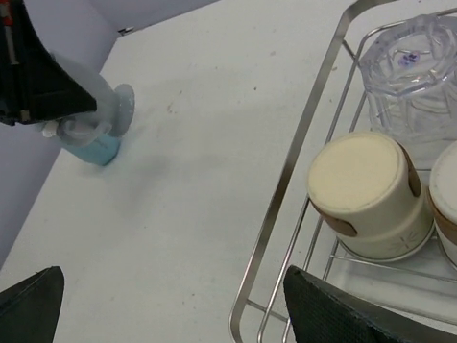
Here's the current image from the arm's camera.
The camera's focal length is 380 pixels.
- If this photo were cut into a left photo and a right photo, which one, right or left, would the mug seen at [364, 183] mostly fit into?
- Right.
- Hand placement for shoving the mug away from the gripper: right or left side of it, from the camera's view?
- Left.
